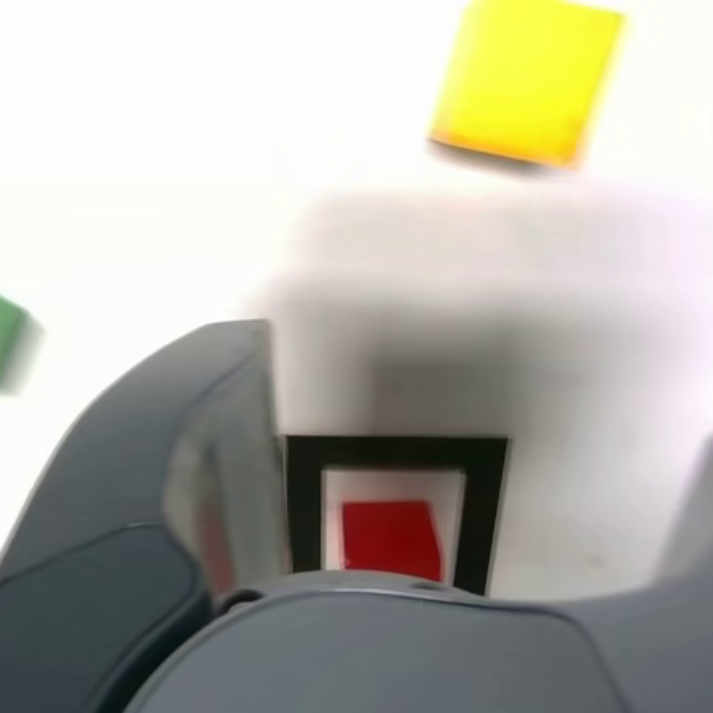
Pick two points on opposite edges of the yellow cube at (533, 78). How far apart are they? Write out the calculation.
Actual size ≈ 4.1 cm
Endpoints: (454, 55), (595, 97)
Size in pixels = √((595 - 454)² + (97 - 55)²) = 147 px
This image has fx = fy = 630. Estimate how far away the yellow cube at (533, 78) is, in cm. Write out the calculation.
Depth = focal length · actual size / size in pixels = 630 · 4.1 / 147 = 17.6 cm
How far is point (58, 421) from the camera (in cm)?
28.0
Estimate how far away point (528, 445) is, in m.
0.27
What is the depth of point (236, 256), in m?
0.24
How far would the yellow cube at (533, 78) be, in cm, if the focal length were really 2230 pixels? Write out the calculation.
Depth = focal length · actual size / size in pixels = 2230 · 4.1 / 147 = 62.2 cm
